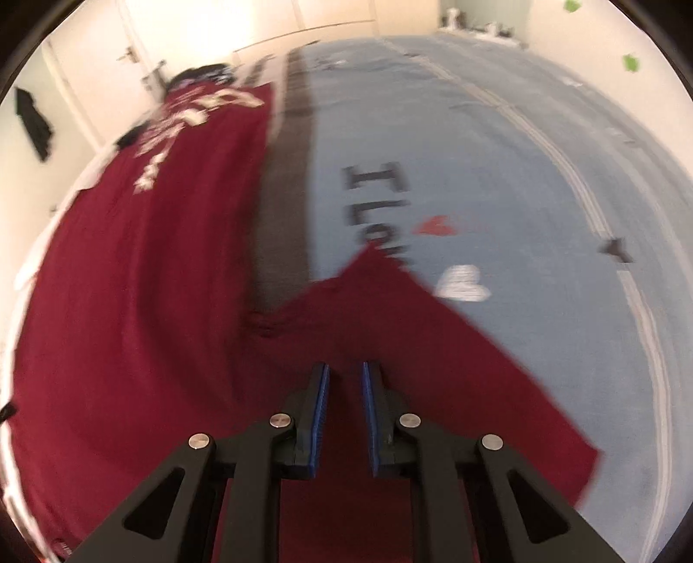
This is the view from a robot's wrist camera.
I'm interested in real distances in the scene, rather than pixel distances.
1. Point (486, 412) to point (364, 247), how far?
My estimate is 9.9 cm.
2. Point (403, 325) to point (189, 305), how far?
My estimate is 11.4 cm.
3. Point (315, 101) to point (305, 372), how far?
My estimate is 29.1 cm.
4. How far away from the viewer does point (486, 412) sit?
9.8 cm, roughly.
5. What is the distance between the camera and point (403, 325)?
Estimated at 11.5 cm.
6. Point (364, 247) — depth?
It's about 13.4 cm away.
